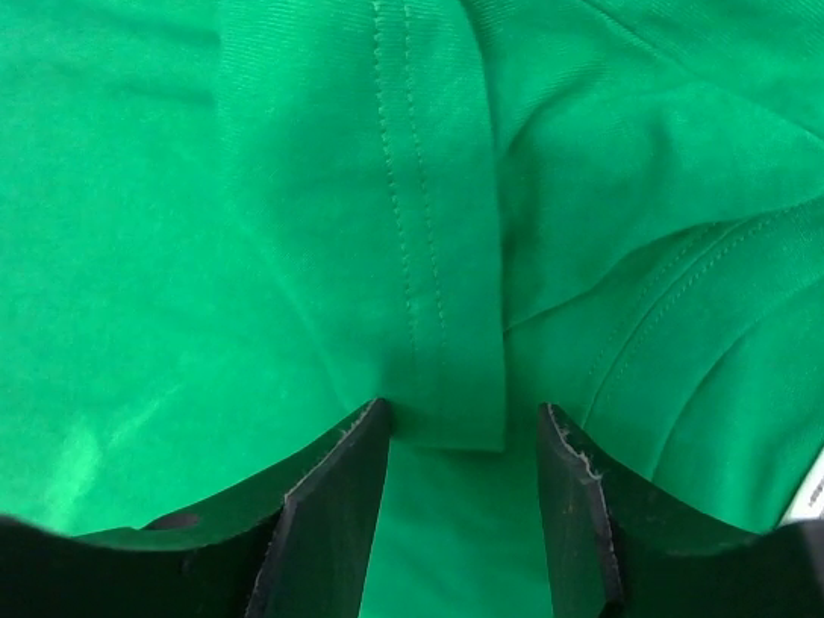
The gripper should line up with the green cloth at (x=664, y=208); which way should it move sideways? right
Hey, if I nudge the gripper 50 mm forward, are the fingertips going to end up past the green cloth at (x=664, y=208)? True or false? True.
